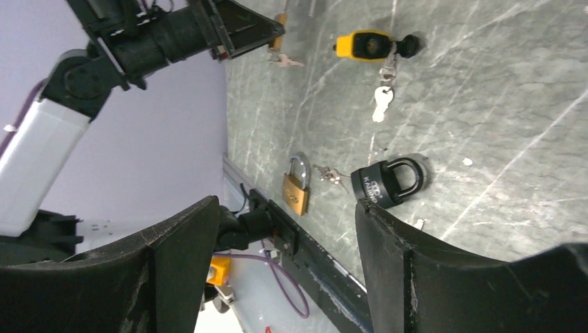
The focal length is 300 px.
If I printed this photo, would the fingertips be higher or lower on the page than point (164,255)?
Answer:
The fingertips are higher in the photo.
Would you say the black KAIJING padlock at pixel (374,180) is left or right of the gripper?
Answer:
That's right.
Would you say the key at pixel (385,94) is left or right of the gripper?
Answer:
That's right.
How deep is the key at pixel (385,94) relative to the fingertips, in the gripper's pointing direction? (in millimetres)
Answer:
It's 199 mm.
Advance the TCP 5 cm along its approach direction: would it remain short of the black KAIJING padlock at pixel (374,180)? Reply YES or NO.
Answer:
YES
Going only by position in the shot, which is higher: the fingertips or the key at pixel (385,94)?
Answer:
The key at pixel (385,94) is higher in the shot.
